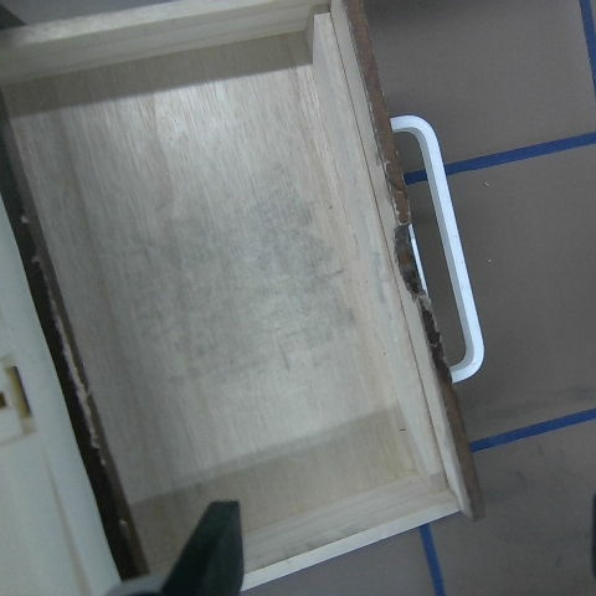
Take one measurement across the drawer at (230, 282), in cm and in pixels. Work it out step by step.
Real span ≈ 18.2 cm
Opposite edges: (54, 325), (407, 239)
Span in pixels = √((407 − 54)² + (325 − 239)²) = 363 px
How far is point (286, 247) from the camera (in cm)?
36.2
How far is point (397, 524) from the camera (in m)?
0.343
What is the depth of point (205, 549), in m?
0.121
